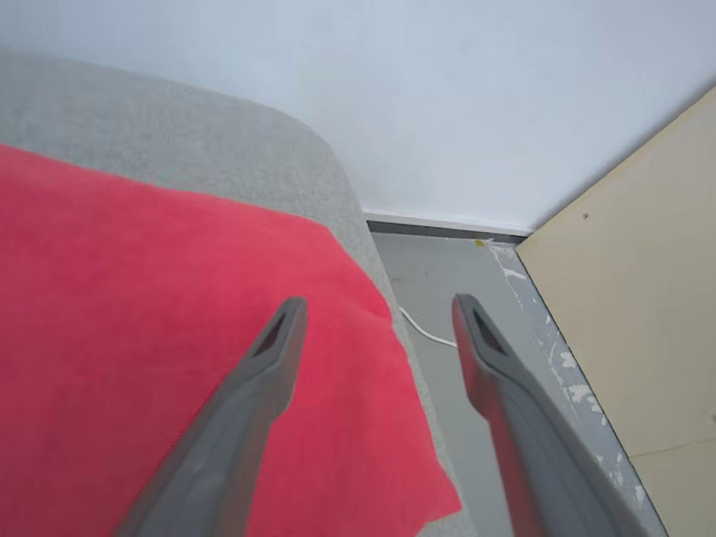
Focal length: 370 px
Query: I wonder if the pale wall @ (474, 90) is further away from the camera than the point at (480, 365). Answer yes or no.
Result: yes
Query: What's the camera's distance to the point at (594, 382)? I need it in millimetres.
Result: The point at (594, 382) sits about 829 millimetres away.
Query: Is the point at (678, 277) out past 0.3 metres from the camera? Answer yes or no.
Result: yes
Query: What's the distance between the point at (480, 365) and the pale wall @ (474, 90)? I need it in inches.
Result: I'd say 23.6 inches.
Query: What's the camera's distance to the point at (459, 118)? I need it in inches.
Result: 24.4 inches from the camera.
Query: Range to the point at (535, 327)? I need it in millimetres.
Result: About 880 millimetres from the camera.
